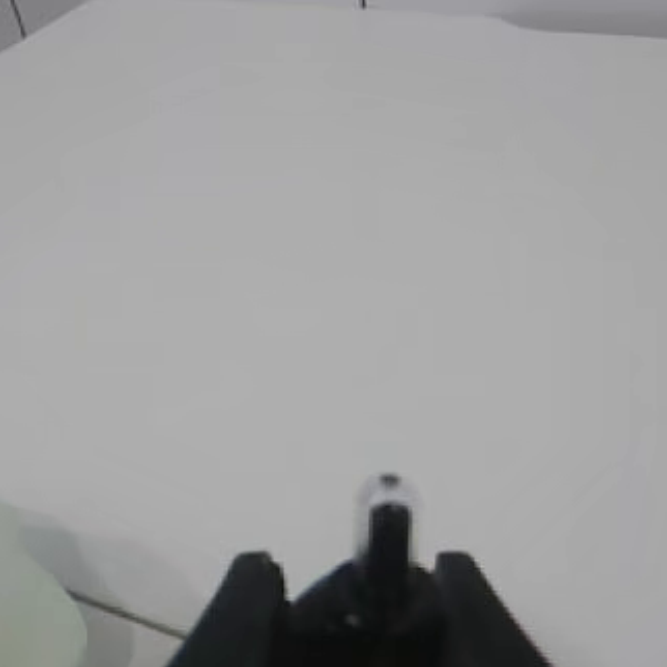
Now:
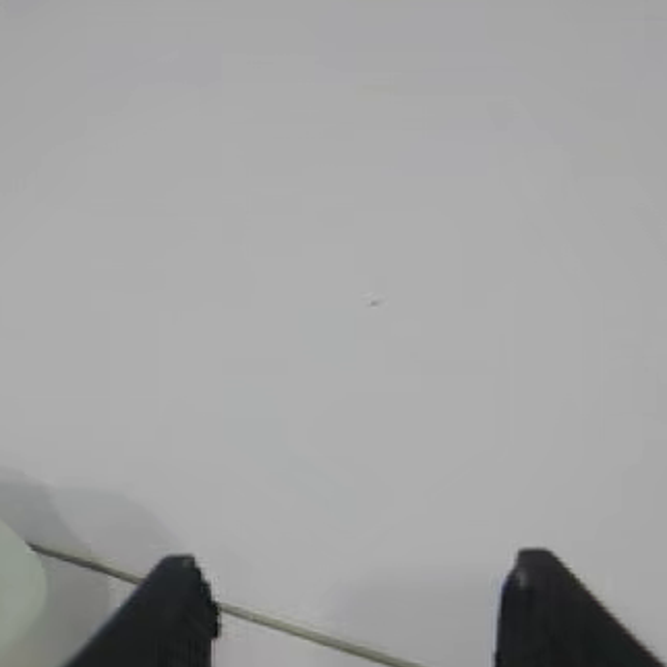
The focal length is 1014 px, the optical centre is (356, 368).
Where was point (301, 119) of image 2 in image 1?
[319, 180]
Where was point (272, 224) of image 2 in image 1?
[291, 283]
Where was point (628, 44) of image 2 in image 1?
[632, 123]
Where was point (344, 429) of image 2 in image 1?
[359, 488]
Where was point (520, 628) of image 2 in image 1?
on the gripper
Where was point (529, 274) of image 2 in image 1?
[534, 345]
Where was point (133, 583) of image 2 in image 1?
[158, 628]
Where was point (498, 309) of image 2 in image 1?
[505, 378]
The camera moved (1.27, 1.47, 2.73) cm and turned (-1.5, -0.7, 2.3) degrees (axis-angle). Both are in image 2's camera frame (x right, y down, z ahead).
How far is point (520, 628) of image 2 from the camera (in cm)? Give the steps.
Match in image 1: it moves with the camera, so can't triangulate
Depth ≈ 10.4 cm
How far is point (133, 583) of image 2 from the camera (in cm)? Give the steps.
Match in image 1: (158, 628)
Lens distortion: small
Without the rotation = (158, 628) rotated by (1.5, 0.7, -2.3) degrees = (182, 607)
Shift in x = 182 − 133 = 49 px
Pixels from centre = 182 − 356 = -174 px
Depth = (focal length × move right − pixels from centre × move ahead) ÷ shift = (1014 × 1.27 − (-174) × 2.73) ÷ 49 = (1287.78 − (-475.02)) ÷ 49 = 1762.8 ÷ 49 = 36.0 cm
